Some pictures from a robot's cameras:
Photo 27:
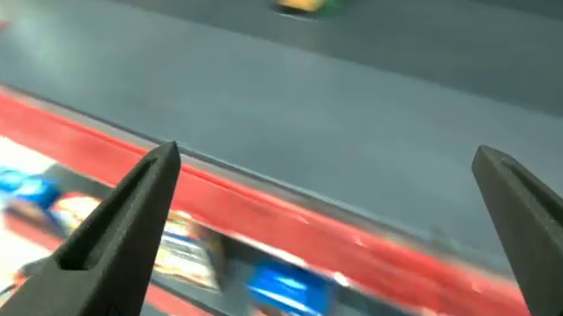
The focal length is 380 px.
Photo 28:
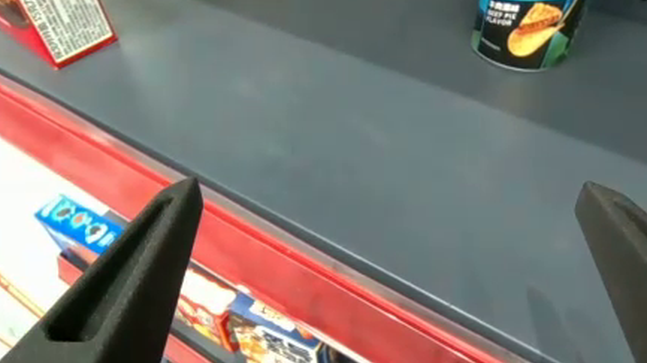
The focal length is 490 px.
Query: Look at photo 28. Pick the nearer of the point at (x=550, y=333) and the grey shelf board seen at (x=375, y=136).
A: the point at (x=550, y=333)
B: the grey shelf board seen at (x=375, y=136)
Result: A
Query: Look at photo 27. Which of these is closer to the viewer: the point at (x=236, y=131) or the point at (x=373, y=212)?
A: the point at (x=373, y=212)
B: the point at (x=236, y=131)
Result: A
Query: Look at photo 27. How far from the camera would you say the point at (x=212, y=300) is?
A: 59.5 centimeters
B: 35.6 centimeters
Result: A
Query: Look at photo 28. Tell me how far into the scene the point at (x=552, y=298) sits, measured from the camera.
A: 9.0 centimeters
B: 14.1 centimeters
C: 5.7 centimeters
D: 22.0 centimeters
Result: D
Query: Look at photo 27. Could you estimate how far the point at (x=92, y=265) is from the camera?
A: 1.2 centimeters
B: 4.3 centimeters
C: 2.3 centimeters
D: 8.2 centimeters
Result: D
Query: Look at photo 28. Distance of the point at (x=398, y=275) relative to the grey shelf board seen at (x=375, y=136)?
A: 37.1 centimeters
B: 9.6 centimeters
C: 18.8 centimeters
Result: B
